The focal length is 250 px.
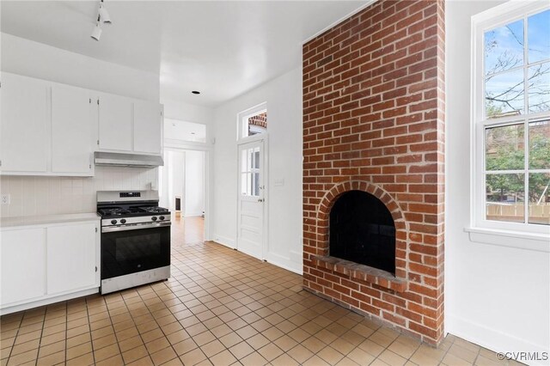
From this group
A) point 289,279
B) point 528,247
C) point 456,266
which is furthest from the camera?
point 289,279

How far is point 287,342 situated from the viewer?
6.60 ft

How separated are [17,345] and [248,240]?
9.77ft

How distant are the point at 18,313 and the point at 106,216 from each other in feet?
3.83

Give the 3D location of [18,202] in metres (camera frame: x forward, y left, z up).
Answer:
(2.80, 2.86, -0.22)

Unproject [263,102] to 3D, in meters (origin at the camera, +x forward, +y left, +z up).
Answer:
(4.21, 0.19, 1.35)

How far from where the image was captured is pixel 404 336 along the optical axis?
6.79 ft

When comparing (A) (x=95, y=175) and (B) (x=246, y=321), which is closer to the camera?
(B) (x=246, y=321)

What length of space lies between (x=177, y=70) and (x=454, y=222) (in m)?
3.84

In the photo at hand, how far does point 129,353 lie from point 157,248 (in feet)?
4.81

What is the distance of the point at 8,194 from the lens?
2.75 meters

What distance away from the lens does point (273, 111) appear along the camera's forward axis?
3953 mm

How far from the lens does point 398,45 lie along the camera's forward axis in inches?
84.4

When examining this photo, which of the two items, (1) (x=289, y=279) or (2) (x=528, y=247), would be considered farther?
(1) (x=289, y=279)

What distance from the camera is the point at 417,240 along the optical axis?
2.03 meters

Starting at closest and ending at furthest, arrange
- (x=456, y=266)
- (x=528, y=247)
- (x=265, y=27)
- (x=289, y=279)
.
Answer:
(x=528, y=247)
(x=456, y=266)
(x=265, y=27)
(x=289, y=279)

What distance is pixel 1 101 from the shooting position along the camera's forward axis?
249 cm

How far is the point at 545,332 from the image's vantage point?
65.4 inches

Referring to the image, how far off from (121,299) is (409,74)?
11.9 ft

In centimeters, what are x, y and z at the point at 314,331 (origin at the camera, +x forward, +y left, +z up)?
(216, -34, -127)

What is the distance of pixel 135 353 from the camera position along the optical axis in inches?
74.0

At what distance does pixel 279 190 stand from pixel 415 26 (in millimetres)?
2517
